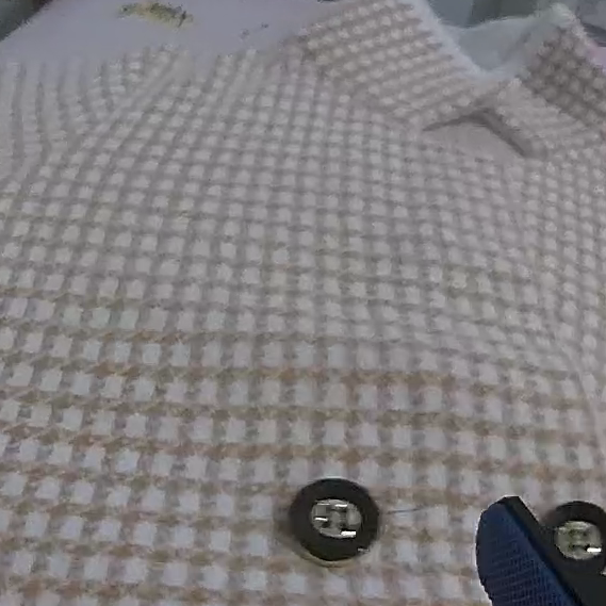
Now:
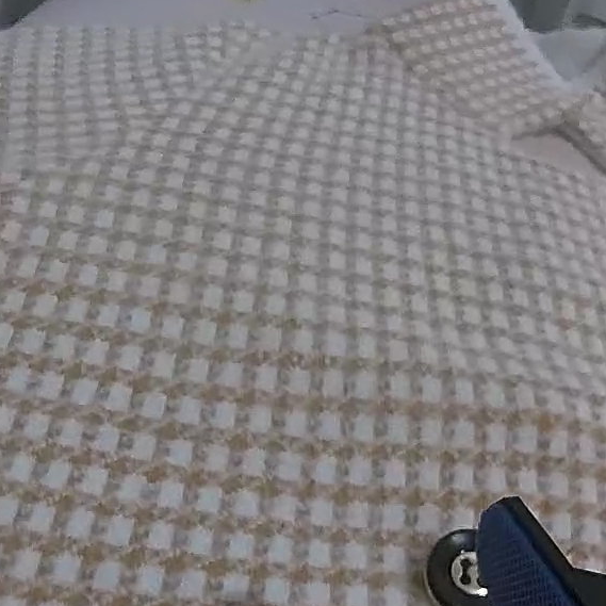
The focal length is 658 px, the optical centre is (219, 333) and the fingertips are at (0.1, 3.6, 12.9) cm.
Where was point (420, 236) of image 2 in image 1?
[314, 224]
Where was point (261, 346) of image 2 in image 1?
[148, 327]
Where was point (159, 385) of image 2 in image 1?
[56, 363]
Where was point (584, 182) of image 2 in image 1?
[493, 163]
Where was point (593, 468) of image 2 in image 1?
[471, 421]
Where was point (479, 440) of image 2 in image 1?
[351, 400]
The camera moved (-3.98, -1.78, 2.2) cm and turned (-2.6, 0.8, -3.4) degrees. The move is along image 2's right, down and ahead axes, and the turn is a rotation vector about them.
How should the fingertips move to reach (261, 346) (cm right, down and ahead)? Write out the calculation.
Match in image 1: (148, 327)
Lens distortion: small
Corrected for the turn = (148, 327) rotated by (2.6, -0.8, 3.4) degrees = (140, 293)
Parallax in x = 140 - 261 = -121 px
Pixels from centre = 140 - 219 = -79 px
Depth = (focal length * move right - pixels from centre * move ahead) / parallax = (658 * (-3.98) - (-79) * 2.2) / (-121) = (-2618.84 - (-173.8)) / (-121) = -2445.04 / (-121) = 20.2 cm
Right of the camera = (x - centre x) * depth / focal length = (261 - 219) * 20.2 / 658 = 1.3 cm
Down from the camera = (y - centre y) * depth / focal length = (346 - 333) * 20.2 / 658 = 0.4 cm
Offset = (right, down, depth) - fingertips = (1.3, 0.4, 20.2) - (0.1, 3.6, 12.9) = (1.2, -3.2, 7.3) cm
If I closed now, would that point be between the fingertips? no
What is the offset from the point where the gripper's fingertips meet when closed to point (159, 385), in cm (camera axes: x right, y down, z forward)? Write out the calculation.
Match in image 1: (56, 363)
Lens distortion: small
Corrected for the turn = (56, 363) rotated by (2.6, -0.8, 3.4) degrees = (46, 323)
Parallax in x = 46 - 159 = -113 px
Pixels from centre = 46 - 219 = -173 px
Depth = (focal length * move right - pixels from centre * move ahead) / parallax = (658 * (-3.98) - (-173) * 2.2) / (-113) = (-2618.84 - (-380.6)) / (-113) = -2238.24 / (-113) = 19.8 cm
Right of the camera = (x - centre x) * depth / focal length = (159 - 219) * 19.8 / 658 = -1.8 cm
Down from the camera = (y - centre y) * depth / focal length = (385 - 333) * 19.8 / 658 = 1.6 cm
Offset = (right, down, depth) - fingertips = (-1.8, 1.6, 19.8) - (0.1, 3.6, 12.9) = (-1.9, -2.0, 6.9) cm
If I closed now, would that point be between the fingertips? no
